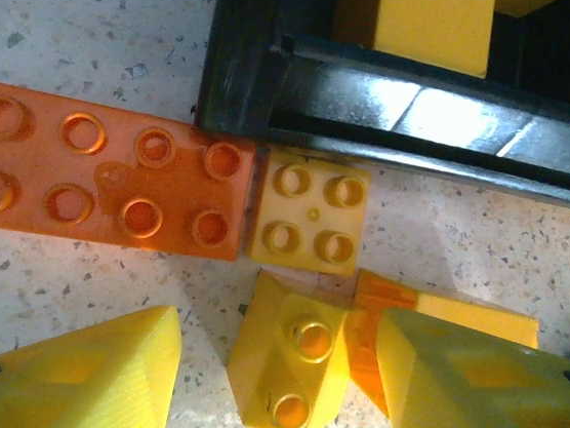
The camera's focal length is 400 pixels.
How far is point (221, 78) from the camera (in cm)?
7.6
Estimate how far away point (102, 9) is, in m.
0.109
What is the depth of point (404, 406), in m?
0.076
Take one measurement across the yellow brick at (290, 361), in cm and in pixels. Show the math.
Real size: about 3.3 cm
Opposite edges: (234, 342), (348, 382)
Apparent size = sqrt((348 - 234)^2 + (382 - 342)^2) = 121 px
